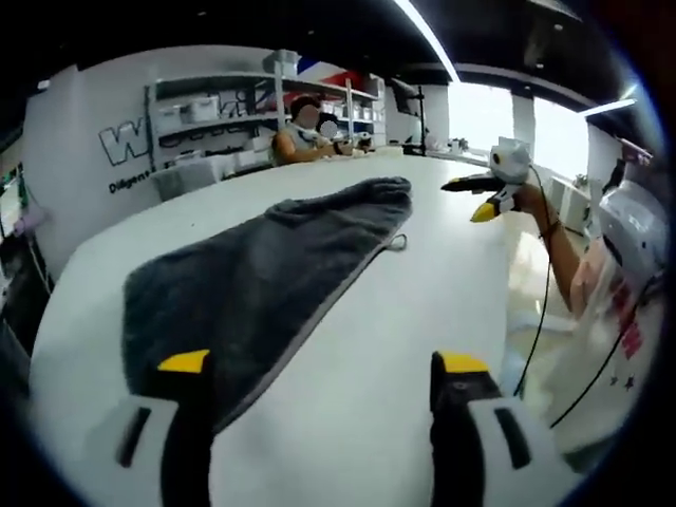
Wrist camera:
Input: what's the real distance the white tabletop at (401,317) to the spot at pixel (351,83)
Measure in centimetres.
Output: Around 565.5 cm, point to point.
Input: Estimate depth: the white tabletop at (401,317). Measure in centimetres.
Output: I'd say 19.5 cm.
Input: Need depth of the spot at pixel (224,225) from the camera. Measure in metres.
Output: Around 0.429 m.
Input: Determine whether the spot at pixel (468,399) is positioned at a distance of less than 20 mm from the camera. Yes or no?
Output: no
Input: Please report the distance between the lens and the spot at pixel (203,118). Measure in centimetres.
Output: Roughly 154.8 cm from the viewpoint.
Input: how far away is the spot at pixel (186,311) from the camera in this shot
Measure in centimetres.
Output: 19.6 cm, roughly.
